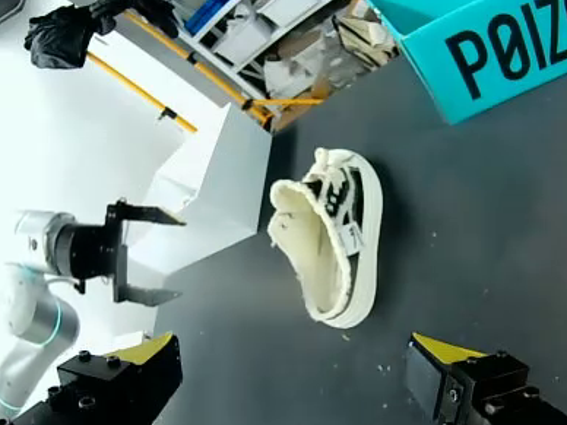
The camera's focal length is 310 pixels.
depth of the box at x=513, y=25 -> 9.5 inches
Does the camera see the point at x=107, y=304 from a shorter distance than the point at x=284, y=202? -> Nope
At what distance from the camera does the point at x=541, y=173 appear? -> 10.1 inches
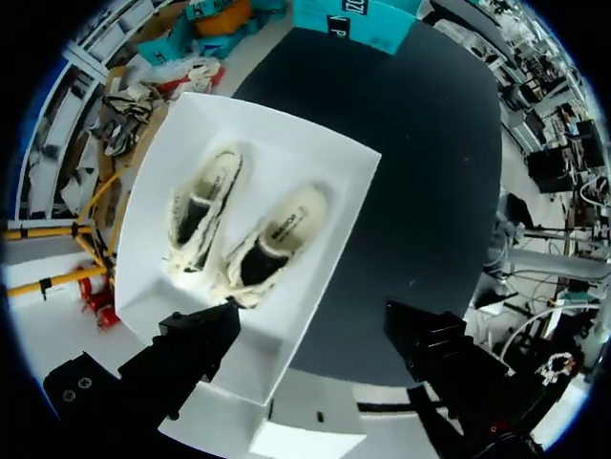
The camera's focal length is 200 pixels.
depth of the white box at x=320, y=163 -> 12.4 inches
Does the camera see the point at x=195, y=217 from a shorter distance than the point at x=367, y=362? -> Yep
At what distance from the camera does the shoes at x=272, y=240 appear? -> 12.6 inches
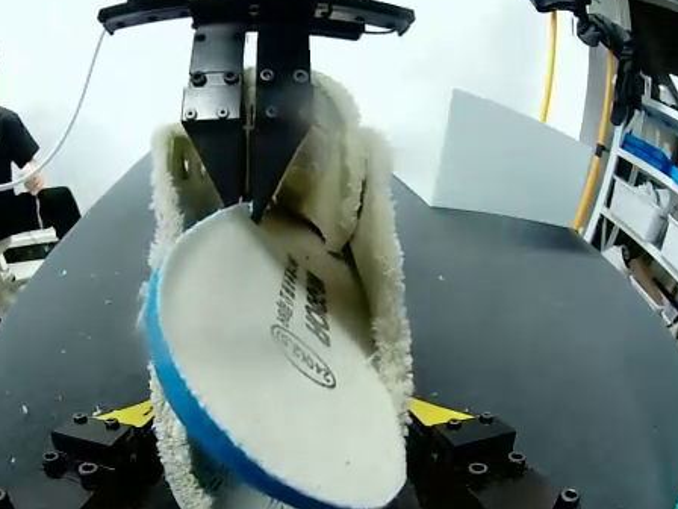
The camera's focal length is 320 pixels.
depth of the fleece-lined collar at x=385, y=284 -> 4.0 inches
Does the camera see the point at x=245, y=232 from a shorter distance than the point at x=233, y=365? -> Nope
At what distance from the camera does the point at x=419, y=479 appear? -> 3.0 inches
